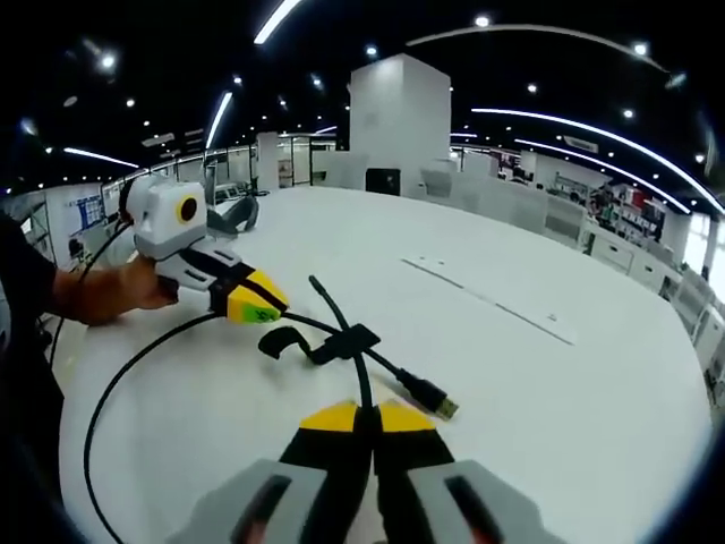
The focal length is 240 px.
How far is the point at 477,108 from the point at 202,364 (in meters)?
5.48

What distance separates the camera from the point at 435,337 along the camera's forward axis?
0.729 ft

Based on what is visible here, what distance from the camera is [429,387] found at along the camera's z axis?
0.16 m

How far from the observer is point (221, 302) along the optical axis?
172 millimetres

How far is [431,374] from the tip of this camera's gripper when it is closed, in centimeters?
7.0

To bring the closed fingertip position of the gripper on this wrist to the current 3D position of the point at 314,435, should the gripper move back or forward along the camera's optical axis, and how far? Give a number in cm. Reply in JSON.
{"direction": "back", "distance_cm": 5.8}

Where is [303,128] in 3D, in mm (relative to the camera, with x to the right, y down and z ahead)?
(-1613, -4186, 5070)

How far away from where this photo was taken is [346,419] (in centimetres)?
8.3

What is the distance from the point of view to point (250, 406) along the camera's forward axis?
0.483 ft

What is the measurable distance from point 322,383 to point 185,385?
0.12 meters

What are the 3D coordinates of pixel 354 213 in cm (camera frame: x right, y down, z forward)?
(-3.3, -23.1, 70.7)

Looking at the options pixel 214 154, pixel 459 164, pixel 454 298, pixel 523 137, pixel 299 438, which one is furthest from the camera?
pixel 214 154

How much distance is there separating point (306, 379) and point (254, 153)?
6485 mm

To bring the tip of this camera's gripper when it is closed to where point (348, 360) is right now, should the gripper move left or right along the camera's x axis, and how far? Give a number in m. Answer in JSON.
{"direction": "left", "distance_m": 0.025}

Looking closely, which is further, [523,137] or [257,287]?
[523,137]

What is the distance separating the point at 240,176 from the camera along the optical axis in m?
4.97

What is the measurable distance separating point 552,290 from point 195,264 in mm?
486

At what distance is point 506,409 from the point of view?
142 millimetres

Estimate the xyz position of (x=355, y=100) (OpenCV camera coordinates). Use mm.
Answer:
(-133, -2577, 2515)

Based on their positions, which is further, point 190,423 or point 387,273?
point 387,273

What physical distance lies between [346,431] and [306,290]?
0.780ft

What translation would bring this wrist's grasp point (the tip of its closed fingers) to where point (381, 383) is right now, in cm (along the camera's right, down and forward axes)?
(0.1, 1.8, 4.7)

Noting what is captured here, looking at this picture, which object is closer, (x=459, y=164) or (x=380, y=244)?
(x=380, y=244)

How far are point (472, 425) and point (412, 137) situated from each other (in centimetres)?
295.4

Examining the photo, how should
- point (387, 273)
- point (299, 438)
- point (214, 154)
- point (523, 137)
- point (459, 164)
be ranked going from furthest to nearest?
point (214, 154), point (523, 137), point (459, 164), point (387, 273), point (299, 438)

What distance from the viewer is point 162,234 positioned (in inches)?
5.73

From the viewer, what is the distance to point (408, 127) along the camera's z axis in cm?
226.0
